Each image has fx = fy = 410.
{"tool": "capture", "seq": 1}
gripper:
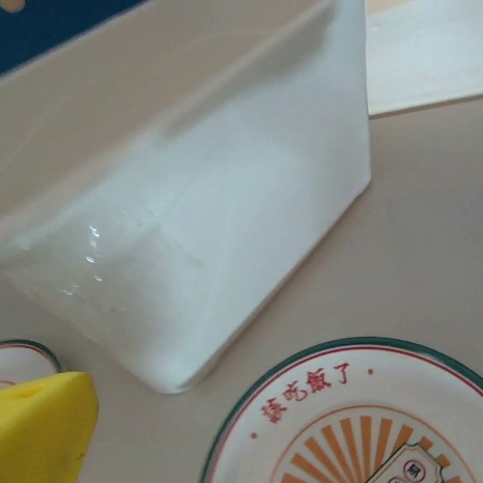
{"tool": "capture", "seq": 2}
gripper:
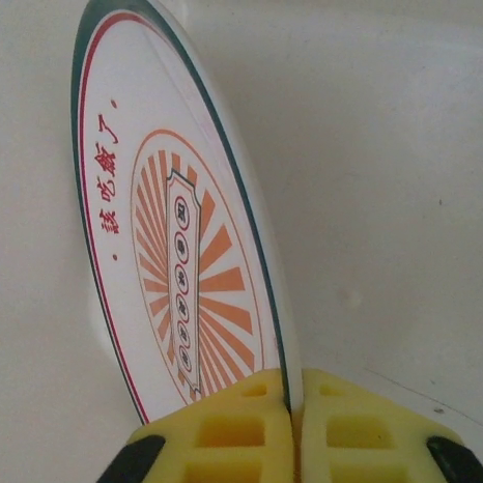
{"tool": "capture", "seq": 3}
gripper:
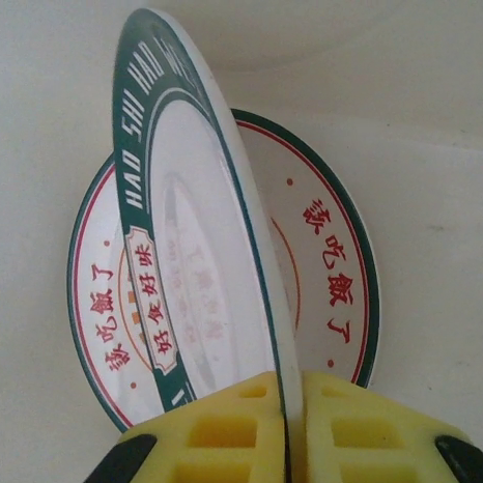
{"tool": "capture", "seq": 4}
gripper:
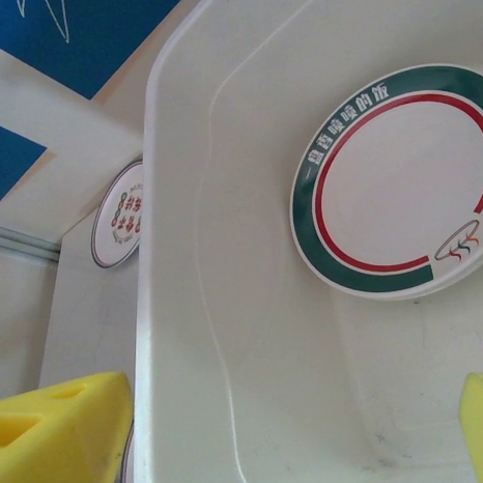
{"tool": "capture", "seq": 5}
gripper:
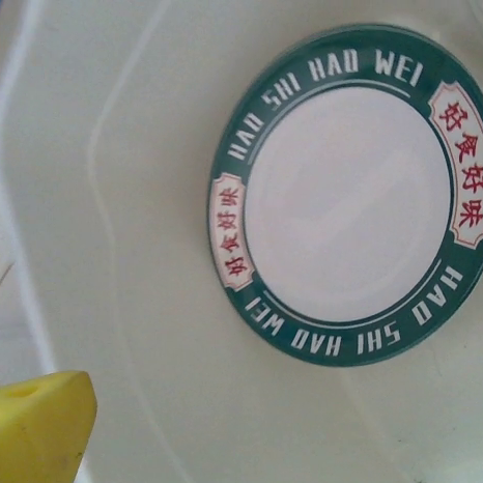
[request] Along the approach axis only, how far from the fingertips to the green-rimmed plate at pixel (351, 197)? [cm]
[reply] 16.0
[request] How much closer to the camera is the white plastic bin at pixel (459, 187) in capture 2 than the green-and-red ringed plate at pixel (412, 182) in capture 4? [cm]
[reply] 16.9
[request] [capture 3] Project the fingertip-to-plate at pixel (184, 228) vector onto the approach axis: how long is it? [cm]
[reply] 8.8
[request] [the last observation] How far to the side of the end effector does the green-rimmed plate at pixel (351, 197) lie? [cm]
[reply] right by 3.2
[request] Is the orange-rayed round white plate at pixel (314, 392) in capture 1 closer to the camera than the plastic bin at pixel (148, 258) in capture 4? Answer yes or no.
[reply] No
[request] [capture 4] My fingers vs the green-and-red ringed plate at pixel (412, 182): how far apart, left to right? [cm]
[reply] right by 8.5
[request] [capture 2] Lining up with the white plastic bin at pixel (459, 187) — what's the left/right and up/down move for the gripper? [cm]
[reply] right by 5.2, up by 3.1
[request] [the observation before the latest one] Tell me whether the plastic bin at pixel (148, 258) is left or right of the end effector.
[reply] left
